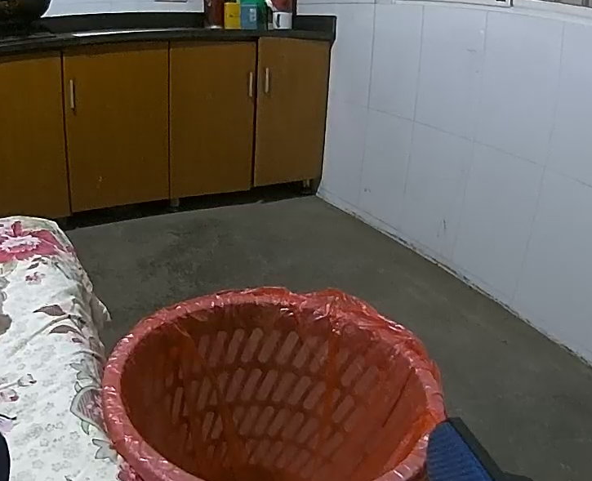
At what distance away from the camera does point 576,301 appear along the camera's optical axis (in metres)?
1.341

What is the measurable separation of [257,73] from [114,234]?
0.890m

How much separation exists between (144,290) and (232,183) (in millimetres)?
805

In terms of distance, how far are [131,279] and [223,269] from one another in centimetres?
30.7

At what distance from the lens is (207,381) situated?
0.505 m

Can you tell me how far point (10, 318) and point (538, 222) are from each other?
1.453 metres

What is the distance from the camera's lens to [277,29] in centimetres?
204.7

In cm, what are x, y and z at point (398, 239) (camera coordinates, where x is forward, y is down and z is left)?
(202.6, -0.7, -42.0)

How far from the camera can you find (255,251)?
5.998ft

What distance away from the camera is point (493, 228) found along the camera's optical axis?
1.598 metres

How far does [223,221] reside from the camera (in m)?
2.062

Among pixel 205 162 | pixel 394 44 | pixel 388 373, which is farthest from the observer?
pixel 205 162

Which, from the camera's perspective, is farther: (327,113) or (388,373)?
(327,113)

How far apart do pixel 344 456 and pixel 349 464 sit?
0.014 m

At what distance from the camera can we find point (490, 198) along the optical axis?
159.2cm

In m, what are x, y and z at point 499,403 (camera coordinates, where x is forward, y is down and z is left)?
(1.137, 0.387, -0.517)

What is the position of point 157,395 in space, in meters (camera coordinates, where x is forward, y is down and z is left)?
(0.447, 0.146, 0.129)

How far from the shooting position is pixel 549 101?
134.2cm

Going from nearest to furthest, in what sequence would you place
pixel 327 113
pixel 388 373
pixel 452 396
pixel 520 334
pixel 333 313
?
pixel 388 373 < pixel 333 313 < pixel 452 396 < pixel 520 334 < pixel 327 113

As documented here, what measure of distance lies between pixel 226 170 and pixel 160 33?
0.652m

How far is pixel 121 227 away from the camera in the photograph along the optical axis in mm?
1937

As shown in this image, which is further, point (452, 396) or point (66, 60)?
point (66, 60)

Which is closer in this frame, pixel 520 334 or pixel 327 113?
pixel 520 334
